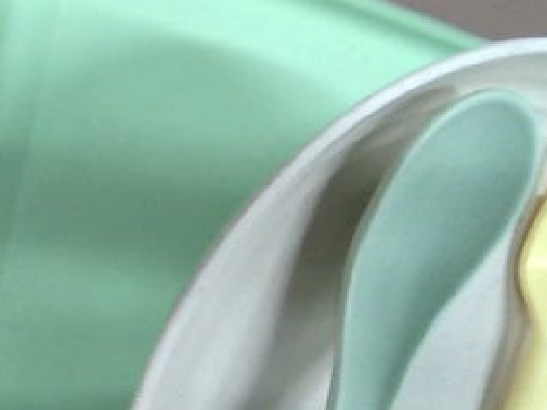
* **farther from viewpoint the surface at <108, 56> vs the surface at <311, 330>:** The surface at <108, 56>.
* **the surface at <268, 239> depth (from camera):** 16.0 centimetres.
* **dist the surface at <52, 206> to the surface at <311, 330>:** 9.4 centimetres.
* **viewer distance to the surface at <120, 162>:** 23.3 centimetres.
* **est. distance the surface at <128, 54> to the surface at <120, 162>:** 3.3 centimetres.
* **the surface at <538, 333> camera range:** 20.7 centimetres.
